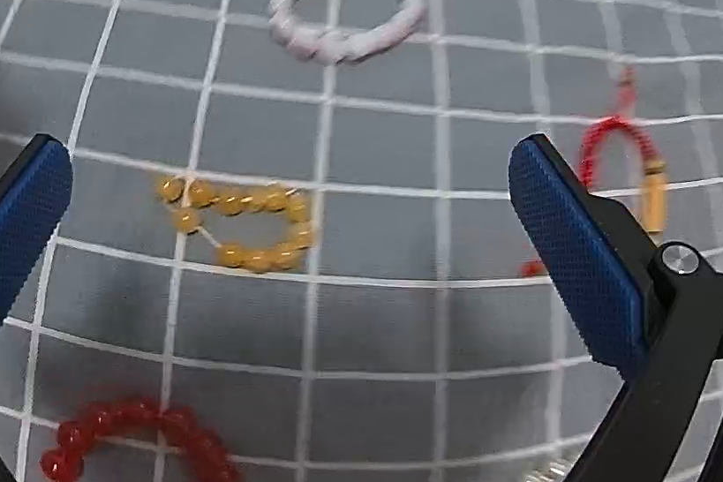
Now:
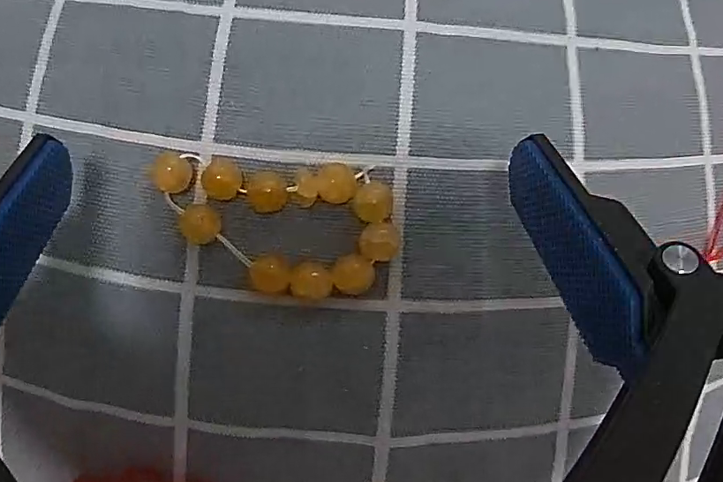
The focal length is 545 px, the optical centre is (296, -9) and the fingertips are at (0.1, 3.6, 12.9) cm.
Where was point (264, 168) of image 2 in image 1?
[228, 187]
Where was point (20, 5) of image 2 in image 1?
[62, 74]
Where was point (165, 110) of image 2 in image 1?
[164, 148]
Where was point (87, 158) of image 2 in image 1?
[110, 176]
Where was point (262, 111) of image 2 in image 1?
[228, 150]
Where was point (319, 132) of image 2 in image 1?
[265, 165]
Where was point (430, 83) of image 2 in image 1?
[340, 136]
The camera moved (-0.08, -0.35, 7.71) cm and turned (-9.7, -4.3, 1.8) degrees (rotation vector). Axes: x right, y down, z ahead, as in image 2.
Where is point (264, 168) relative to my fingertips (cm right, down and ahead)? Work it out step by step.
Same point in image 1: (228, 187)
Lens distortion: too large to triangulate
Estimated depth ~ 12.9 cm
Right of the camera ~ -0.8 cm
Down from the camera ~ 4.4 cm
From the fingertips = (right, down, depth) - fingertips = (-0.8, 4.4, 12.9) - (0.1, 3.6, 12.9) = (-0.9, 0.8, 0.0) cm
Between the fingers? yes
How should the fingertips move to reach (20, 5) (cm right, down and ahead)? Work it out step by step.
Same point in image 1: (62, 74)
Lens distortion: large, but it mostly cancels out here
Without the rotation = (62, 74) rotated by (9.7, 4.3, -1.8) degrees = (113, -14)
Parallax in x = 113 - 20 = 93 px
Pixels from centre = 113 - 296 = -183 px
Depth = (focal length * move right - pixels from centre * move ahead) / parallax = (545 * (-0.08) - (-183) * 7.71) / 93 = (-43.6 - (-1410.93)) / 93 = 1367.33 / 93 = 14.7 cm
Right of the camera ~ -8.2 cm
Down from the camera ~ 0.4 cm
From the fingertips = (right, down, depth) - fingertips = (-8.2, 0.4, 14.7) - (0.1, 3.6, 12.9) = (-8.3, -3.2, 1.8) cm
Between the fingers? no
